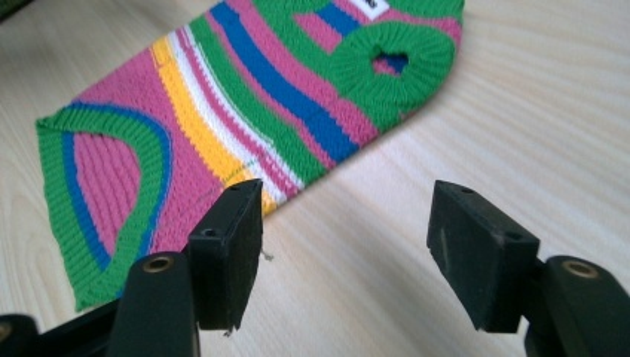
Input: In the actual world, the spot at [376, 133] is how far from the spot at [465, 143] in centimeters?
Output: about 4.4 centimeters
Input: What depth would a depth sensor at the camera report for the spot at [268, 139] in centimeters?
Output: about 17.8 centimeters
Input: Distance between the spot at [357, 271] and the spot at [179, 161] please
[centimeters]
Output: about 11.8 centimeters
Input: What's the spatial distance between the spot at [293, 136] and the spot at [28, 145] in centimeters?
Output: about 20.3 centimeters
Input: Tell me if the spot at [376, 133] is nearer to the camera than 7 centimeters. Answer yes or no.
Output: no
Input: Which one is deeper in the image, the spot at [293, 136] or the spot at [357, 271]?
Output: the spot at [293, 136]
